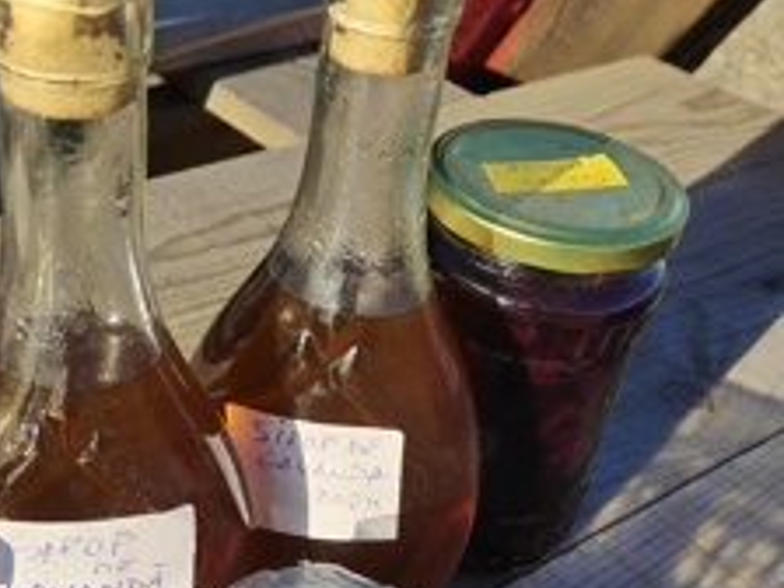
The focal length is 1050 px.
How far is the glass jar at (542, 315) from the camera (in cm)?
38.8
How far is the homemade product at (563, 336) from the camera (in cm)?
38.8
